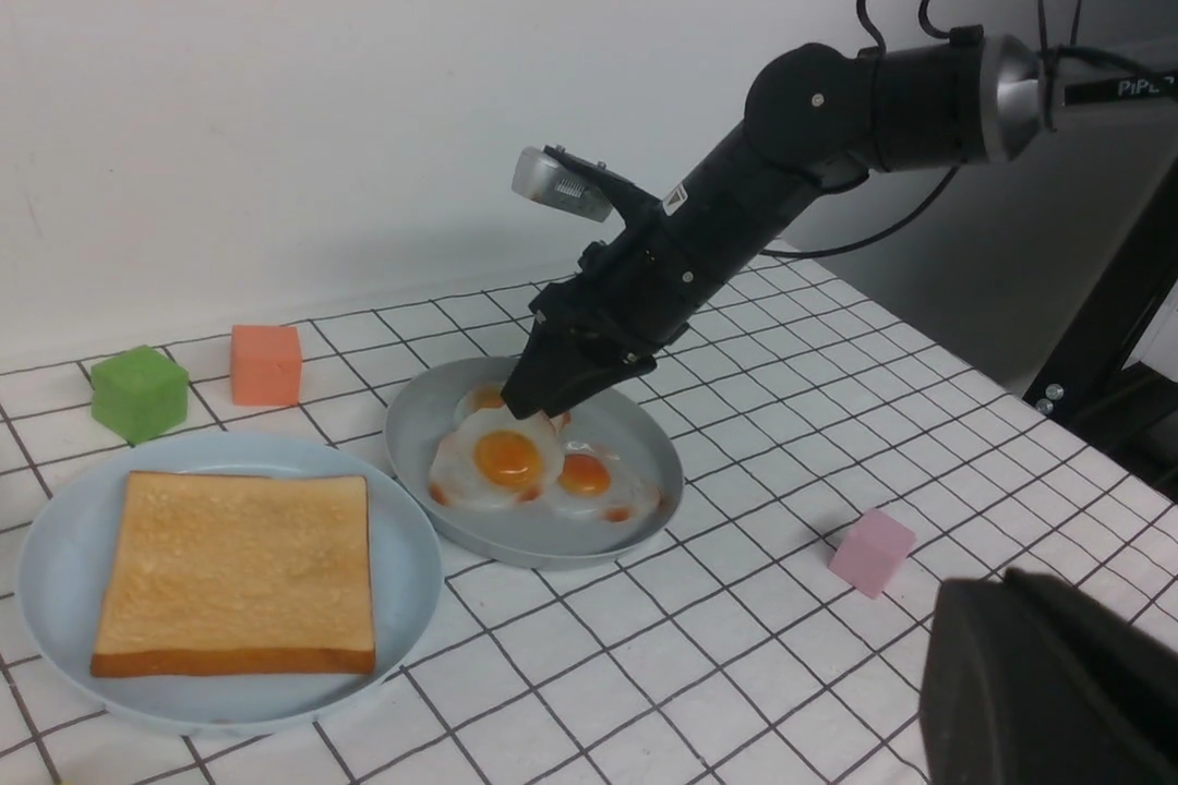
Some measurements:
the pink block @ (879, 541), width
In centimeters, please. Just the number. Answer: 4
